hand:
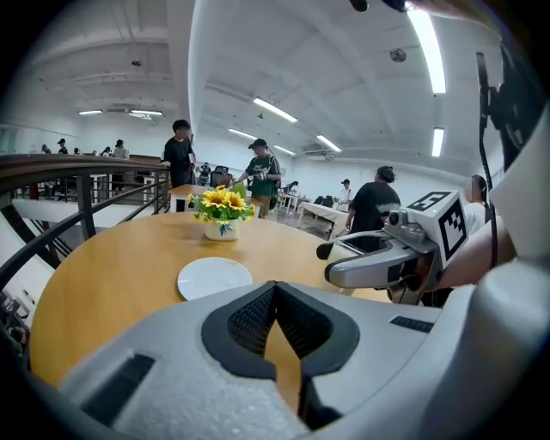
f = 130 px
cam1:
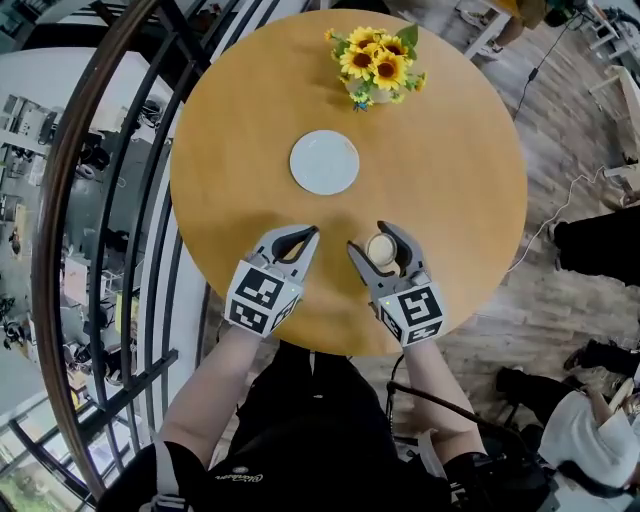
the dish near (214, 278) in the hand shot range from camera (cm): 26
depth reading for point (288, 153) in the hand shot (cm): 628
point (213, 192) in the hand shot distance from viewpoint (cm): 42
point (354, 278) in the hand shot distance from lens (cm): 11
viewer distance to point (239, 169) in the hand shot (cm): 586
